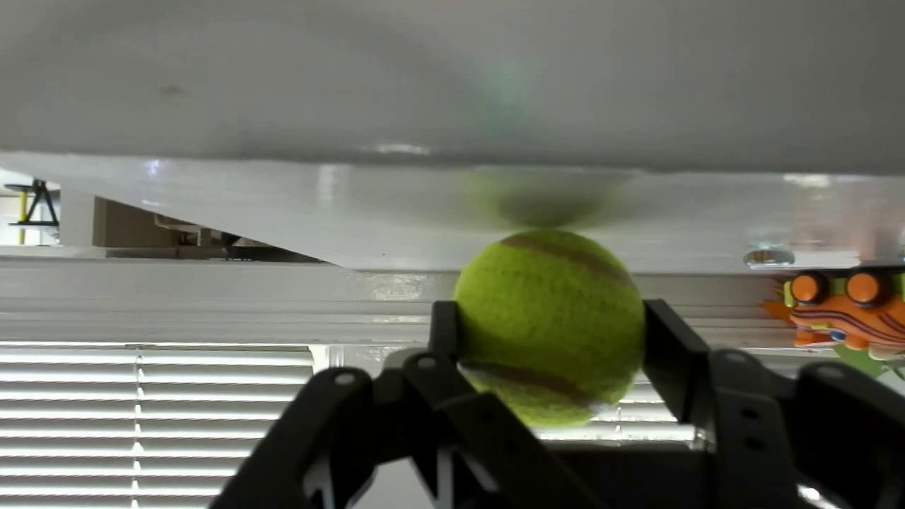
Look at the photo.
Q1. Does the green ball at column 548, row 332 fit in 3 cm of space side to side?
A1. No.

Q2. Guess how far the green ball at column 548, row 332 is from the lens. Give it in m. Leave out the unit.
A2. 0.136

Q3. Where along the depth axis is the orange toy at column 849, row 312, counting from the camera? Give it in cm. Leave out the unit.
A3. 39.7

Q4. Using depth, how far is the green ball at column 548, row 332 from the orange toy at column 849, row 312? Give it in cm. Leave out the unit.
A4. 38.0

